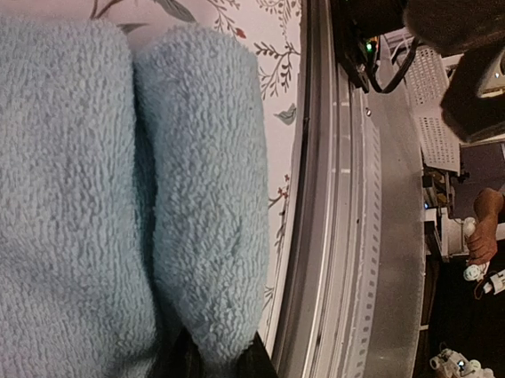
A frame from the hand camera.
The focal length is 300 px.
[INFO] fingertip move to the pale blue terry towel at pixel [49, 316]: left 40 millimetres, up 34 millimetres, back 22 millimetres
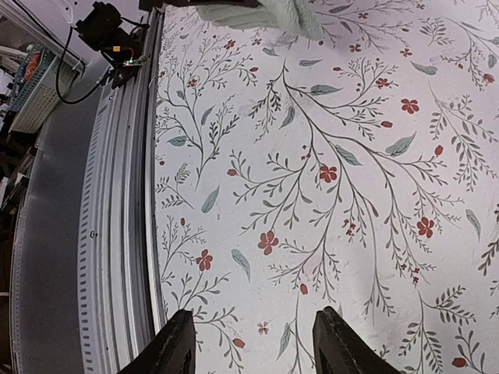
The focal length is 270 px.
[INFO] fingertip move to the towel at pixel [291, 15]: right 33 millimetres, up 133 millimetres, forward 162 millimetres
